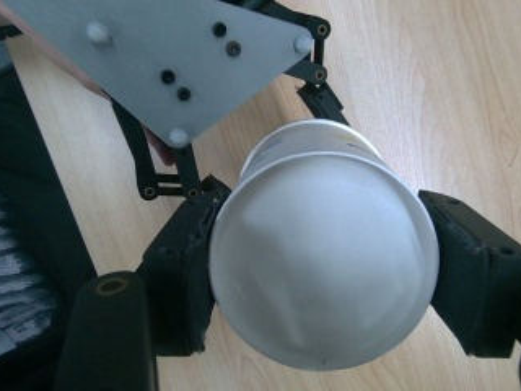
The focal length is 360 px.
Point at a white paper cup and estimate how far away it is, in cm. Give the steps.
Pixel: (324, 250)
Edge pixels: (232, 327), (399, 181)
Size in the image = √((399 − 232)² + (327 − 181)²) = 222 px
Actual size ≈ 5.1 cm
Depth = focal length × actual size ÷ size in the image = 360 × 5.1 ÷ 222 = 8.3 cm
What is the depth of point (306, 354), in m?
0.085
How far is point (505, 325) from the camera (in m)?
0.072
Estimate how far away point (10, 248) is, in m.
0.339
